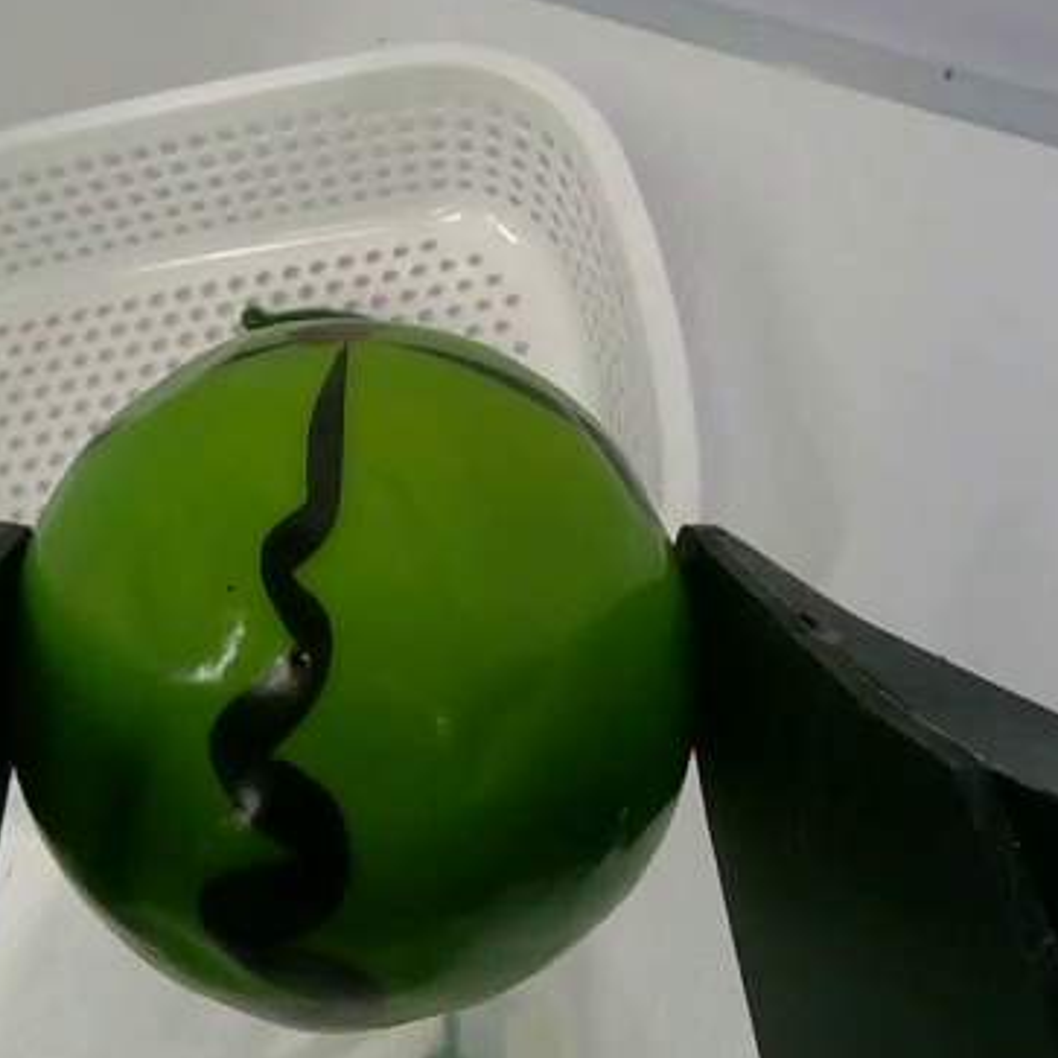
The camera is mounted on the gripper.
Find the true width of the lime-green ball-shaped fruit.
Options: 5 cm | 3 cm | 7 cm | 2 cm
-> 7 cm
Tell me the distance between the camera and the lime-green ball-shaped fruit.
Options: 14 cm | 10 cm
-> 10 cm
